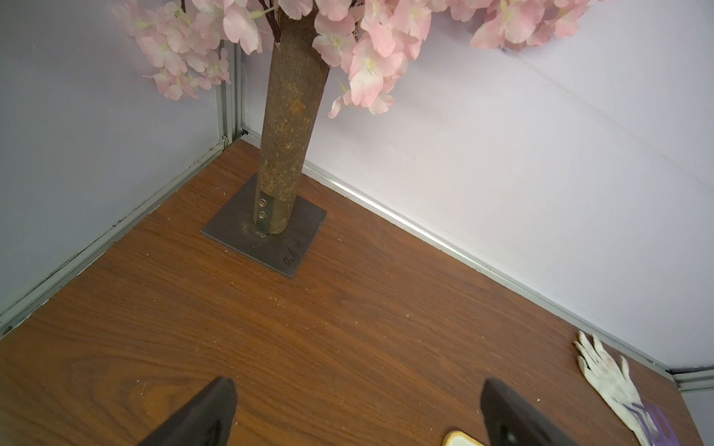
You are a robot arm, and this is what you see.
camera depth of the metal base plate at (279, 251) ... 0.380 m
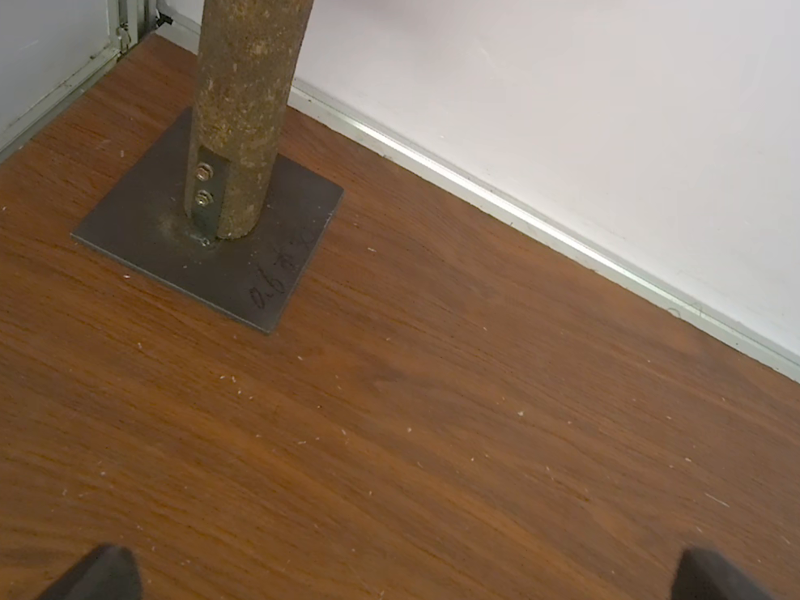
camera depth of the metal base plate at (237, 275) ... 0.382 m
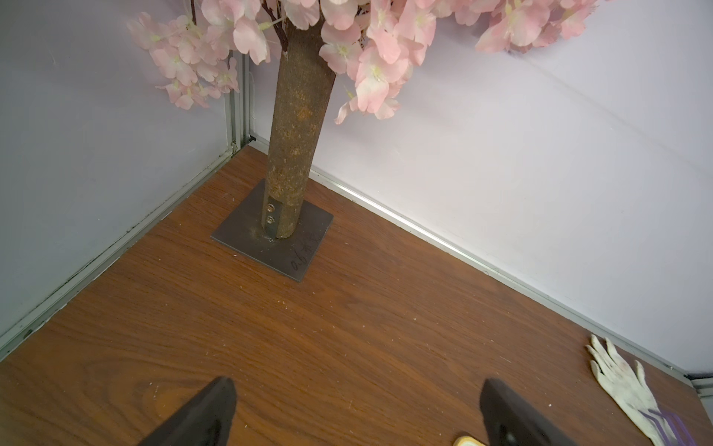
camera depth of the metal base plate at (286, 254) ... 0.385 m
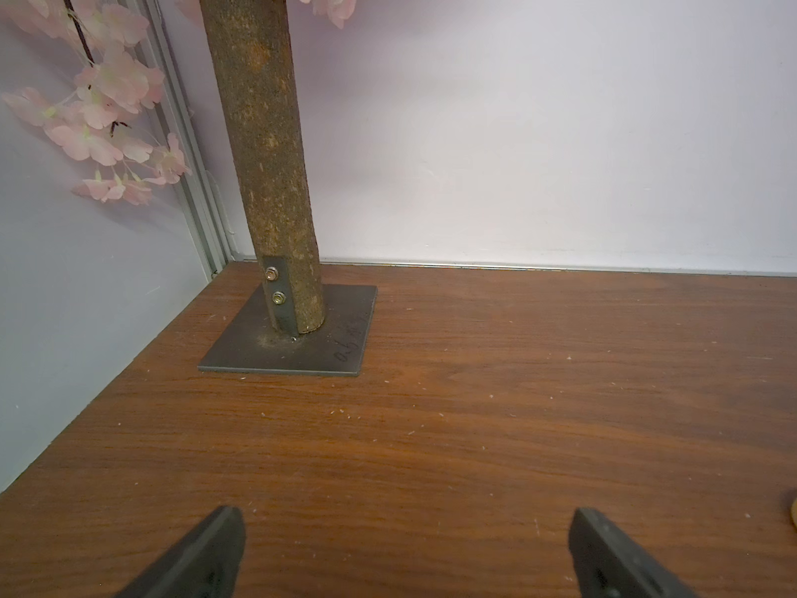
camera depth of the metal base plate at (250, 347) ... 0.313 m
